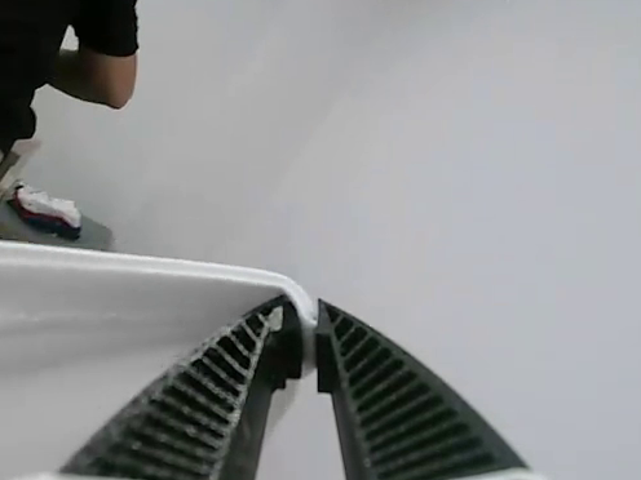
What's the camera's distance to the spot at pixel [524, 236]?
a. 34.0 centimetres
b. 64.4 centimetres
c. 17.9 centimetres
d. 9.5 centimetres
b.
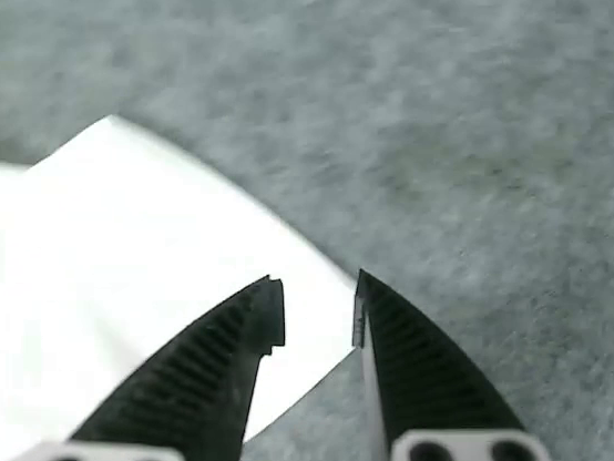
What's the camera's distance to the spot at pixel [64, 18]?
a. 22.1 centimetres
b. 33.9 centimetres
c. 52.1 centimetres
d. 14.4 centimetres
d.
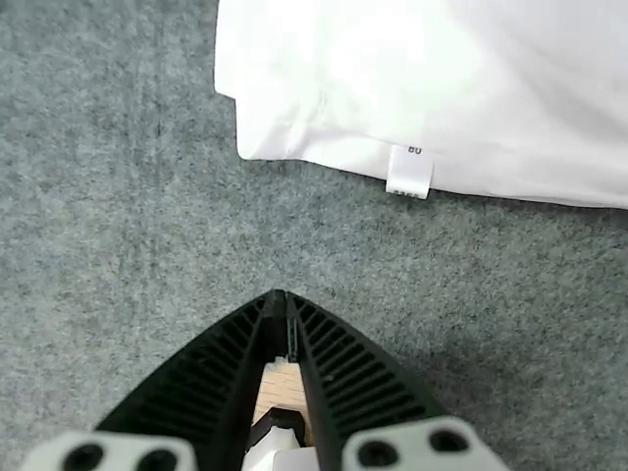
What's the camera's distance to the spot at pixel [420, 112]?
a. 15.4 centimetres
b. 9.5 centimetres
a.
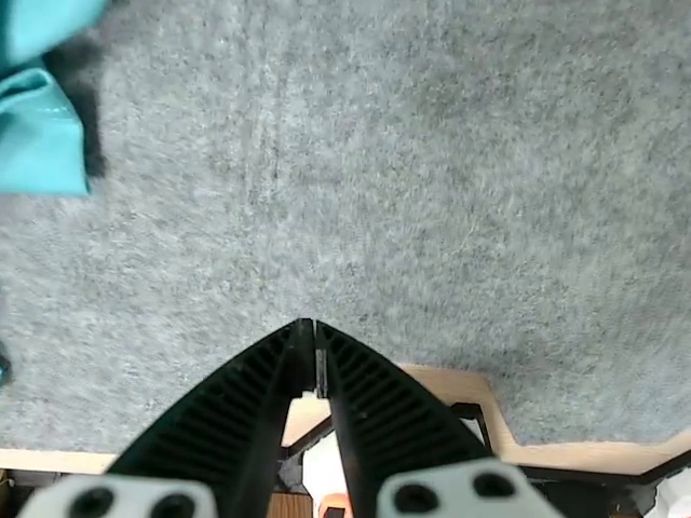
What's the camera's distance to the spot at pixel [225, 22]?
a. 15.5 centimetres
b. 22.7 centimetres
a.
